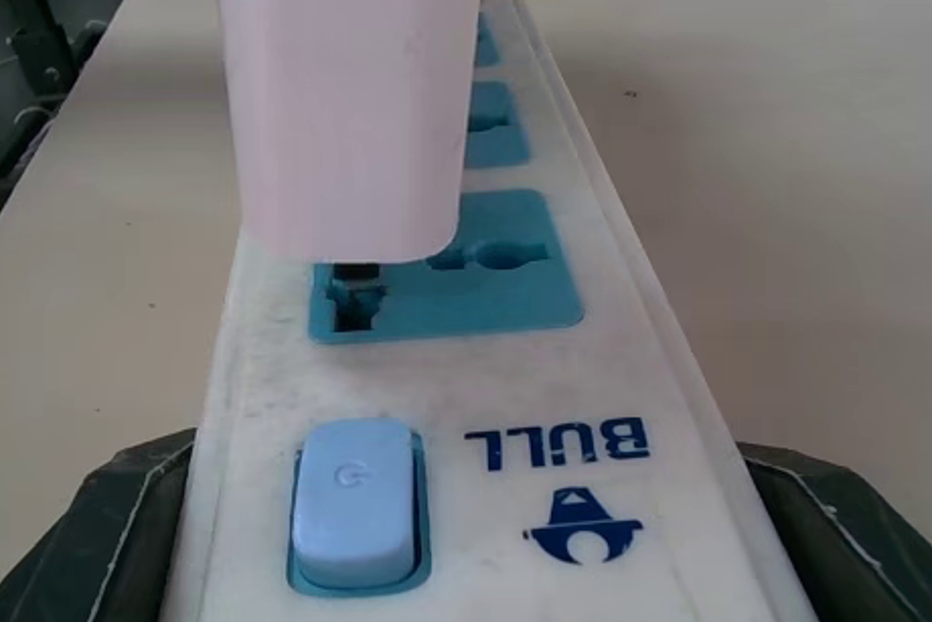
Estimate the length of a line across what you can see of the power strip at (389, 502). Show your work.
True span ≈ 5.7 cm
Edge pixels: (165, 608), (692, 361)
Span in pixels = √((692 - 165)² + (608 - 361)²) = 582 px
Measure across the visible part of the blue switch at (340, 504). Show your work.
True span ≈ 1.0 cm
Edge pixels: (294, 506), (414, 501)
Span in pixels = √((414 - 294)² + (506 - 501)²) = 120 px
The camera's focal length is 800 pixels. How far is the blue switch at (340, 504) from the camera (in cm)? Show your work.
Depth = focal length · true span / span in pixels = 800 · 1.0 / 120 = 6.7 cm
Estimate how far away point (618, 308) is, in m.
0.090
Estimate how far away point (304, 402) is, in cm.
8.2
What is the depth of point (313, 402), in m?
0.082
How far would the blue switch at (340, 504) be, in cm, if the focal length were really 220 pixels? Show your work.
Depth = focal length · true span / span in pixels = 220 · 1.0 / 120 = 1.8 cm
